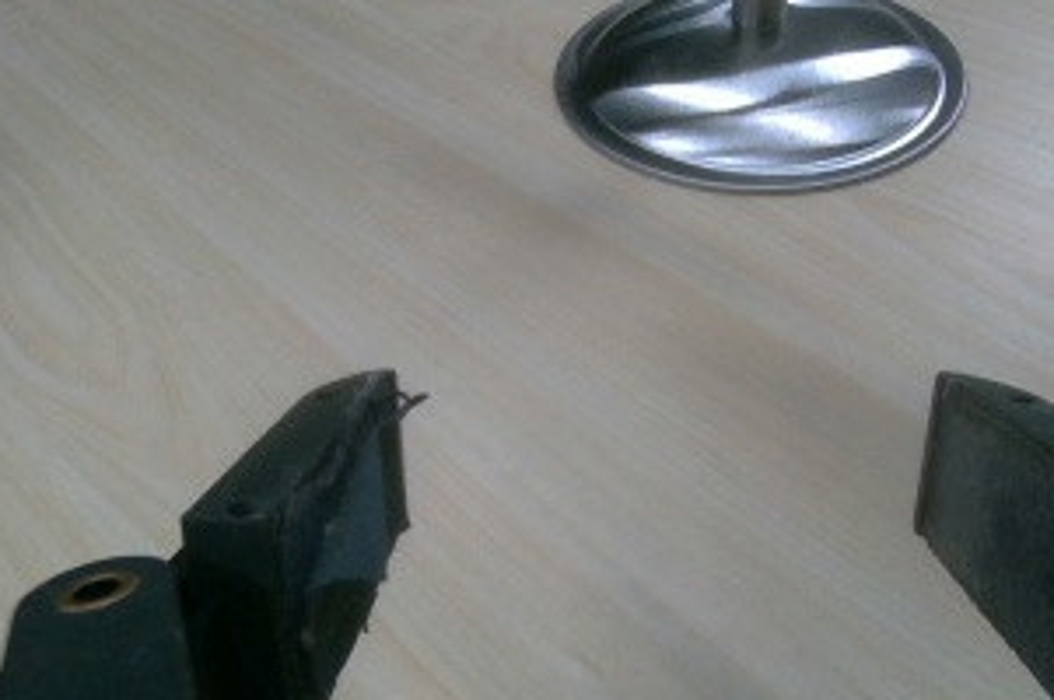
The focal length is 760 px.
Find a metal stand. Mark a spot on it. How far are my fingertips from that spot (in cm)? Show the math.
Where the fingertips would meet: pixel (650, 407), depth ≈ 11.2 cm
Metal stand: pixel (758, 82), depth ≈ 26.1 cm
Ahead = object depth - fingertip depth = 26.1 - 11.2 = 14.9 cm
Right of the fingertips ≈ 4.9 cm
Down from the fingertips ≈ -10.3 cm
Straight-line distance = √(ahead² + right² + down²) = √(14.9² + 4.9² + (-10.3)²) = 18.8 cm
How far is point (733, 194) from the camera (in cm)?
23.8
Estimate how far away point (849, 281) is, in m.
0.21
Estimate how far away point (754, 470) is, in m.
0.18
